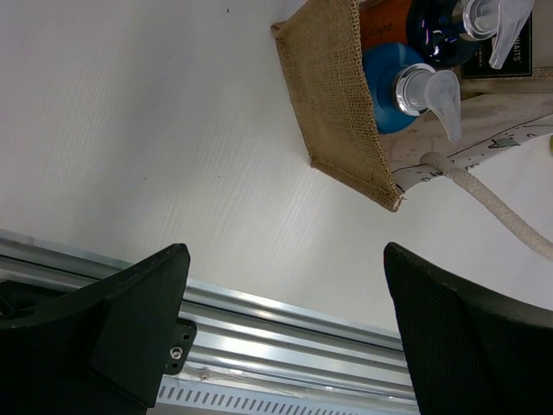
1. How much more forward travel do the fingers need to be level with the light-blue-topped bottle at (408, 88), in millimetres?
88 mm.
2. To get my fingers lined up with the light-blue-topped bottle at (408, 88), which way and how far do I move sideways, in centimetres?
6.8 cm right.
